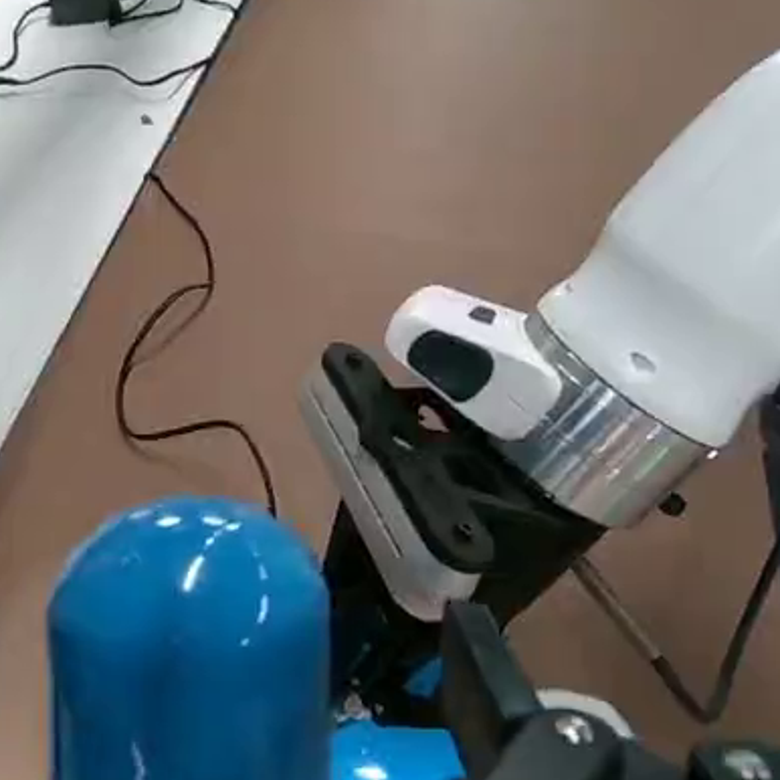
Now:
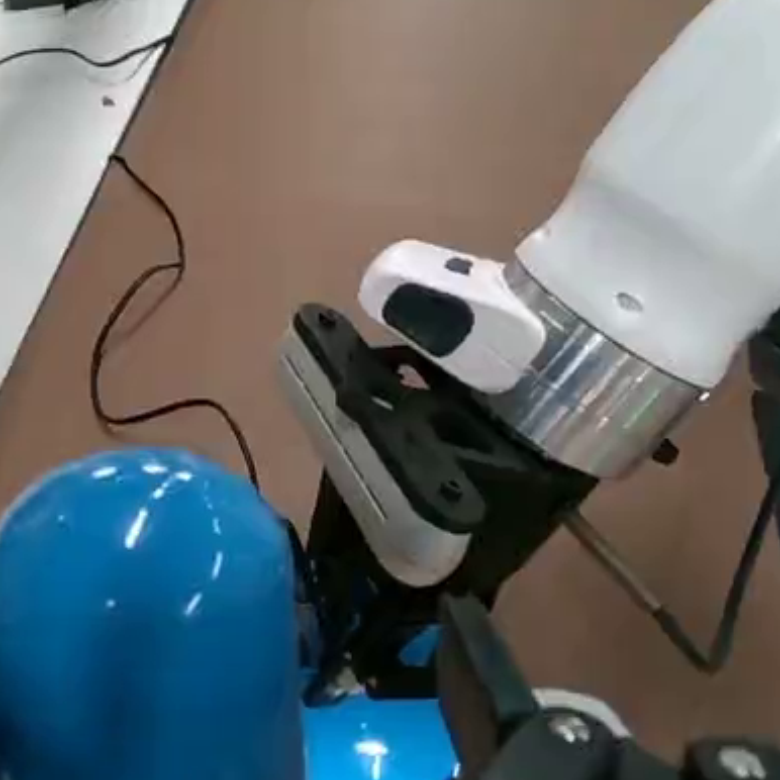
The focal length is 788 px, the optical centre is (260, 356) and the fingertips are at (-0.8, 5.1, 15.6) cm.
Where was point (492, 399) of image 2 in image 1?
[507, 445]
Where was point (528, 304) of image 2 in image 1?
[546, 357]
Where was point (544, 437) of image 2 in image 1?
[556, 484]
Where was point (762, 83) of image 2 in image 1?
[777, 167]
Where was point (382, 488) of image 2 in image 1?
[398, 525]
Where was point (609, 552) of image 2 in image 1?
[613, 599]
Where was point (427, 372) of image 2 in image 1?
[446, 415]
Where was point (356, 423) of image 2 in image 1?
[376, 460]
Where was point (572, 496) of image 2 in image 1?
[581, 542]
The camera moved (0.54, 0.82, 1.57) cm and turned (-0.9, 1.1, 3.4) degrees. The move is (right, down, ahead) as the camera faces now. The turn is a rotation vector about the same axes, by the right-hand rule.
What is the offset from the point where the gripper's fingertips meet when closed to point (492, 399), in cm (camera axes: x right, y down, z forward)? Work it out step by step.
In image 1: (507, 445)
Lens distortion: small
With the camera's turn undone = (507, 445) rotated by (0.9, -1.1, -3.4) degrees = (495, 418)
Disparity in y = 418 - 399 = 19 px
Pixels from centre = 418 - 356 = 62 px
Depth = (focal length * move down - pixels from centre * move ahead) / disparity = (788 * 0.82 - 62 * 1.57) / 19 = (646.16 - 97.34) / 19 = 548.82 / 19 = 28.9 cm
Right of the camera = (x - centre x) * depth / focal length = (492 - 260) * 28.9 / 788 = 8.5 cm
Down from the camera = (y - centre y) * depth / focal length = (399 - 356) * 28.9 / 788 = 1.6 cm
Offset = (right, down, depth) - fingertips = (8.5, 1.6, 28.9) - (-0.8, 5.1, 15.6) = (9.3, -3.5, 13.3) cm
Between the fingers? no
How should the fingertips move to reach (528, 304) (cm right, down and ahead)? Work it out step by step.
In image 1: (546, 357)
Lens distortion: small
With the camera's turn undone = (546, 357) rotated by (0.9, -1.1, -3.4) degrees = (528, 328)
Disparity in y = 328 - 304 = 24 px
Pixels from centre = 328 - 356 = -28 px
Depth = (focal length * move down - pixels from centre * move ahead) / disparity = (788 * 0.82 - (-28) * 1.57) / 24 = (646.16 - (-43.96)) / 24 = 690.12 / 24 = 28.8 cm
Right of the camera = (x - centre x) * depth / focal length = (528 - 260) * 28.8 / 788 = 9.8 cm
Down from the camera = (y - centre y) * depth / focal length = (304 - 356) * 28.8 / 788 = -1.9 cm
Offset = (right, down, depth) - fingertips = (9.8, -1.9, 28.8) - (-0.8, 5.1, 15.6) = (10.6, -7.0, 13.2) cm
Between the fingers? no
